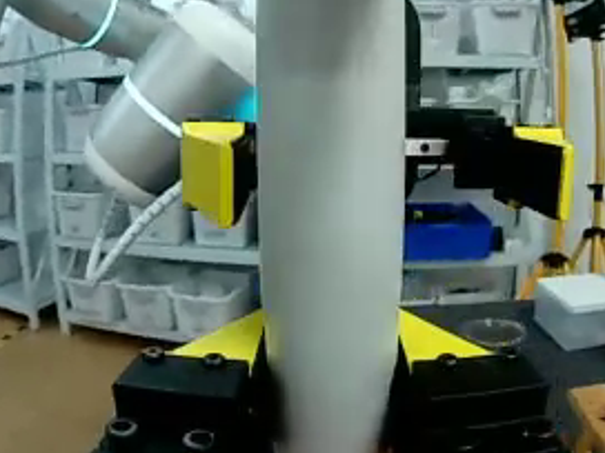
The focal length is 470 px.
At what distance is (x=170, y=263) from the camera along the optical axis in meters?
2.464

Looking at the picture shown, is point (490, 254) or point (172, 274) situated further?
point (172, 274)

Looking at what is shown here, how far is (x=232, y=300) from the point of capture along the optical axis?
6.804 feet

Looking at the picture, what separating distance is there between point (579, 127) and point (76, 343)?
2857 mm

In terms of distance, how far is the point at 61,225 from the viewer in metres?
2.186

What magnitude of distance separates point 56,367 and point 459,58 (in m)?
2.259

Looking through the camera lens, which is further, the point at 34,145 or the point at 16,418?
the point at 34,145

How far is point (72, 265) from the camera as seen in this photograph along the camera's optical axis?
232.7 centimetres

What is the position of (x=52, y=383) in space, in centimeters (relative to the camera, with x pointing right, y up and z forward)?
(-109.6, -73.2, 178.7)

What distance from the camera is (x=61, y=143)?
222.7cm

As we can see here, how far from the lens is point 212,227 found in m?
2.107

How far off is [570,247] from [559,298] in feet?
6.626

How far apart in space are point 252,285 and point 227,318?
0.891 feet

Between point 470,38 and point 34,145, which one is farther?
point 34,145

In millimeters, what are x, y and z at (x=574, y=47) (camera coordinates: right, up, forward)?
(1464, 913, 2074)

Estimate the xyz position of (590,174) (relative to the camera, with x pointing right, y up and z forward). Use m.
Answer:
(1.542, 0.228, 2.175)

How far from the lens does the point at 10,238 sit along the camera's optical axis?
2.281 m

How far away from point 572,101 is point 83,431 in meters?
2.718

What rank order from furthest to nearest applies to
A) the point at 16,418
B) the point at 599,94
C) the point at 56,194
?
the point at 56,194 → the point at 599,94 → the point at 16,418

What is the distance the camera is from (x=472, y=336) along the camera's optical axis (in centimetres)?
45.2

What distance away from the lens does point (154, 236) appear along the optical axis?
214.5 cm

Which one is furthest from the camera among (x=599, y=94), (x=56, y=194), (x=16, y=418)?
(x=56, y=194)

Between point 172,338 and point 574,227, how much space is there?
214.0cm
